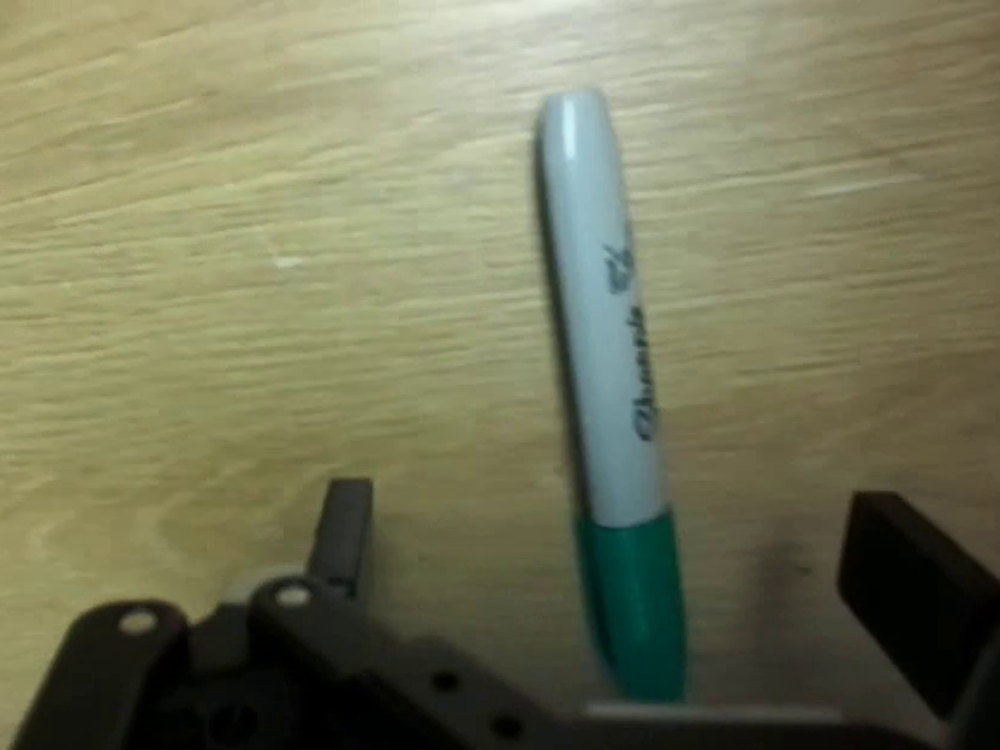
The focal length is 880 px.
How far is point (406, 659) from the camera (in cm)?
9.5
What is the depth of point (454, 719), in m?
0.09
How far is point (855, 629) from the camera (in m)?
0.22
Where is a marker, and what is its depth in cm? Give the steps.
Location: (629, 560)
Opposite edges: (571, 401), (654, 392)
Apparent size = √((654 − 571)² + (401 − 392)²) = 83 px
Physical size ≈ 1.7 cm
Depth = focal length × physical size / apparent size = 880 × 1.7 / 83 = 18.0 cm
